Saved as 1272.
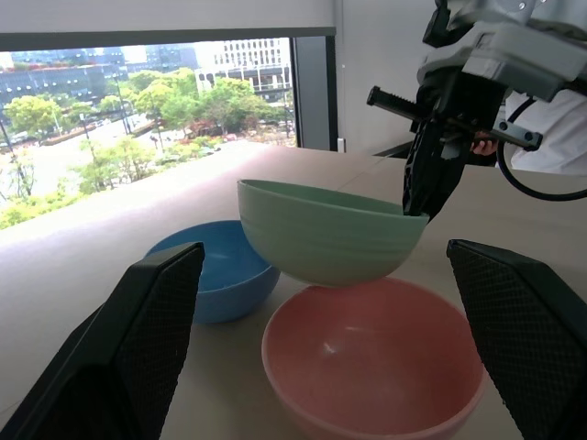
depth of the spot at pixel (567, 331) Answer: Roughly 60 mm.
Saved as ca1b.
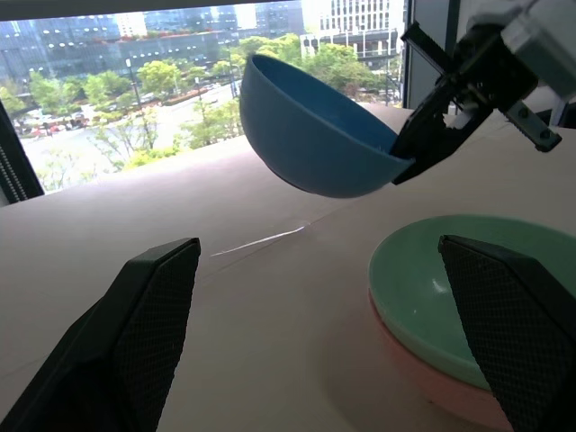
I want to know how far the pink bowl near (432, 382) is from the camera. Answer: Roughly 173 mm.
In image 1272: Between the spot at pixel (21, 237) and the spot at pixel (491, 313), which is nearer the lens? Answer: The spot at pixel (491, 313).
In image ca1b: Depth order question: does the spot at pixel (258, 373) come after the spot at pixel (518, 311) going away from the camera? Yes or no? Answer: Yes.
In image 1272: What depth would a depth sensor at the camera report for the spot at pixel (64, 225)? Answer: Roughly 561 mm.
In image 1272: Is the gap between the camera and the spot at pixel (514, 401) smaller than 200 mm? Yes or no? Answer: Yes.
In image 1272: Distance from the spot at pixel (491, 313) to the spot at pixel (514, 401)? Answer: Roughly 18 mm.
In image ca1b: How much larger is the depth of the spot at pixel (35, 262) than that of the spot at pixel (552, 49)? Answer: Roughly 215 mm.
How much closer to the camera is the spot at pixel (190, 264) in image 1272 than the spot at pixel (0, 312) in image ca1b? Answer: 233 mm.
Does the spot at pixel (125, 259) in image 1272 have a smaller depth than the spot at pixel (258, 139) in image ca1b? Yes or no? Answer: No.
